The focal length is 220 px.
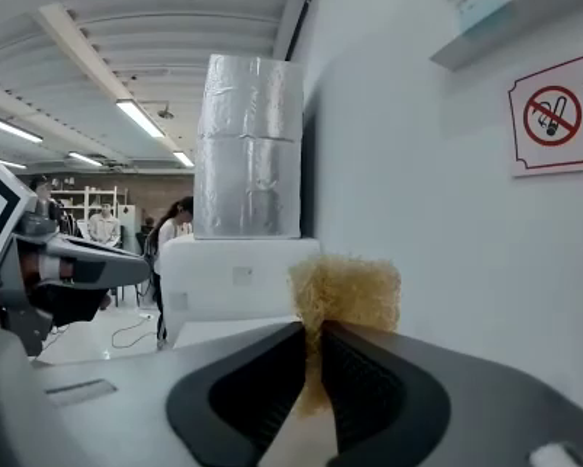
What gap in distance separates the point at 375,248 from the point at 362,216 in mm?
86

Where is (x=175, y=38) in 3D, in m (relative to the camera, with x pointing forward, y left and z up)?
(1.417, 1.104, 1.699)

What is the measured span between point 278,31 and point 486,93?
1.878m

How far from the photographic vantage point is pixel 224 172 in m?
0.693

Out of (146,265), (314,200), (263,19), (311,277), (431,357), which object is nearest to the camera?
(431,357)

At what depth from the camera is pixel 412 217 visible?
328 millimetres

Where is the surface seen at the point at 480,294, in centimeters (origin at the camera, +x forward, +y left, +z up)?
(20.8, -22.8, -8.1)

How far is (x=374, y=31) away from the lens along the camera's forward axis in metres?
0.378

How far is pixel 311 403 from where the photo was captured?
0.111m

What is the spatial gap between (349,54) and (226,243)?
684 millimetres

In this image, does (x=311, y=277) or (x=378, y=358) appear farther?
(x=311, y=277)

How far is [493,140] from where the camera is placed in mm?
179

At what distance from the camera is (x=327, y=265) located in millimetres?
117

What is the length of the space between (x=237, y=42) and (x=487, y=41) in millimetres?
2176

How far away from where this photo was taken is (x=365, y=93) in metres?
0.446

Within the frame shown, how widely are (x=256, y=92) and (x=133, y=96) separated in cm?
281.6

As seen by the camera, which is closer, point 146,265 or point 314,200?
point 146,265

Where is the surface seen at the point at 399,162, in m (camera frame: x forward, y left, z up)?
(0.354, -0.195, 0.129)

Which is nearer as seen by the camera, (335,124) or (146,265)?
(146,265)

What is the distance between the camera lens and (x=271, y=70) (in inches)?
27.16

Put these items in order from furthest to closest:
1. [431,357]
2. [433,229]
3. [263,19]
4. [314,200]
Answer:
1. [263,19]
2. [314,200]
3. [433,229]
4. [431,357]

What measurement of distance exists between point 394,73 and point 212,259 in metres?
0.670

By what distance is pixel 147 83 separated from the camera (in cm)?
203.1
